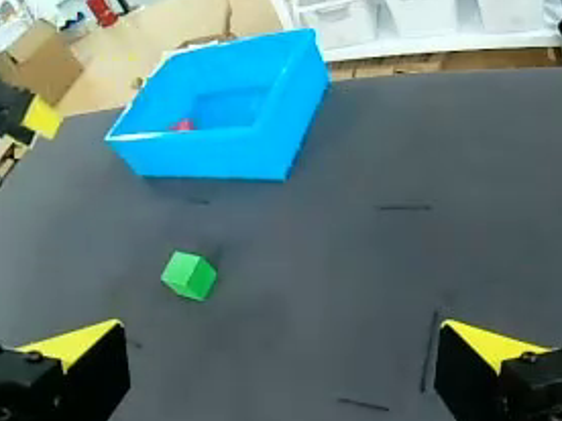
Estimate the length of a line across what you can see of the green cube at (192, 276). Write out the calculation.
Actual size ≈ 4.2 cm
Edges: (168, 264), (212, 286)
Apparent size = sqrt((212 - 168)^2 + (286 - 264)^2) = 49 px
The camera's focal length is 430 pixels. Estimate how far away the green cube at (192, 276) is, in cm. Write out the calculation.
Distance from the camera = focal length * actual size / apparent size = 430 * 4.2 / 49 = 36.9 cm
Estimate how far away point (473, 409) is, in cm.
8.2
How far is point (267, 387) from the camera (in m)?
0.28
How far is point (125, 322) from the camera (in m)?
0.37
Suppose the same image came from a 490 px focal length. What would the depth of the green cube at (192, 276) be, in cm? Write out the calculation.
Distance from the camera = focal length * actual size / apparent size = 490 * 4.2 / 49 = 42.0 cm
